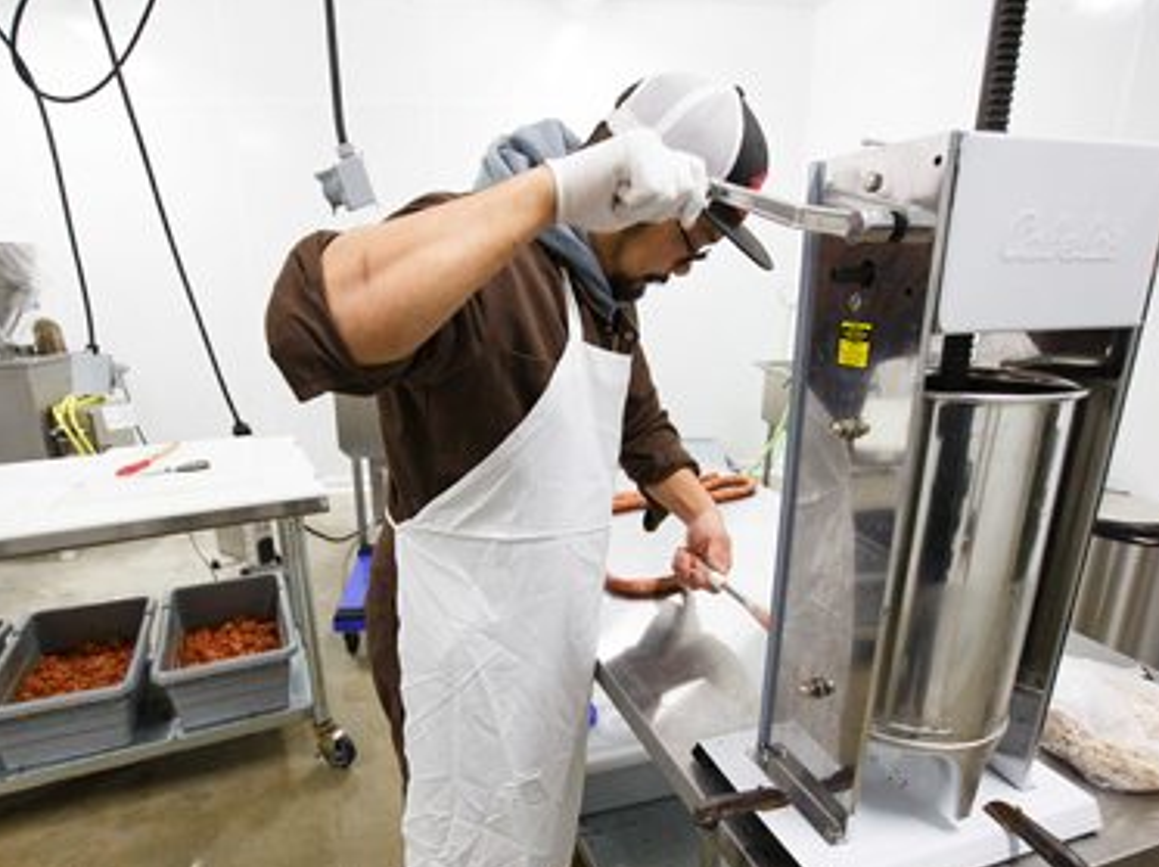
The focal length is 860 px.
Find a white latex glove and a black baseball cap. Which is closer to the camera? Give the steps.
White latex glove: pixel (629, 184), depth ~ 91.5 cm
Black baseball cap: pixel (703, 138), depth ~ 108.3 cm
Depths: 91.5 < 108.3
Answer: white latex glove
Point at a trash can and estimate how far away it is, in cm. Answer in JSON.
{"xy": [1135, 576], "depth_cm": 222.1}
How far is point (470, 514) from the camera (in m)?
1.183
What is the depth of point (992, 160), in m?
0.737
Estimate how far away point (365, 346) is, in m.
0.926
